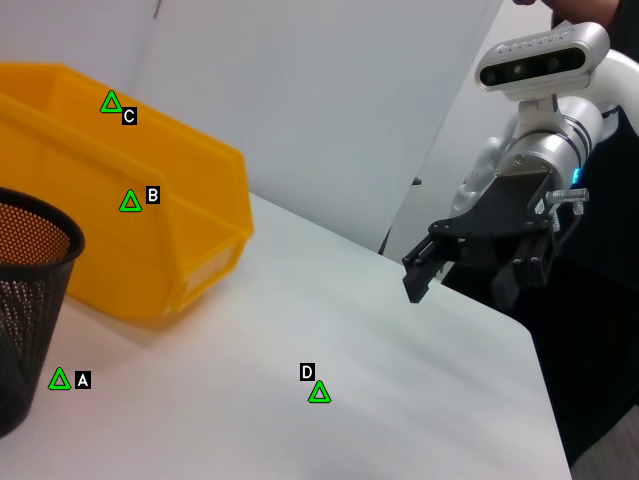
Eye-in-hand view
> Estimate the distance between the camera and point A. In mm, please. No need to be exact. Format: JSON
{"value_mm": 360}
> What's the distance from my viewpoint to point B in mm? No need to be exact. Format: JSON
{"value_mm": 392}
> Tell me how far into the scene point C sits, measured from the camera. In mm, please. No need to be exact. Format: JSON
{"value_mm": 521}
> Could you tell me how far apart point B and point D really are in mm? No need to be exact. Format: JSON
{"value_mm": 197}
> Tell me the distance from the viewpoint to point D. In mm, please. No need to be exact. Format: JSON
{"value_mm": 459}
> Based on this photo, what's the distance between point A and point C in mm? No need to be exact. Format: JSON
{"value_mm": 258}
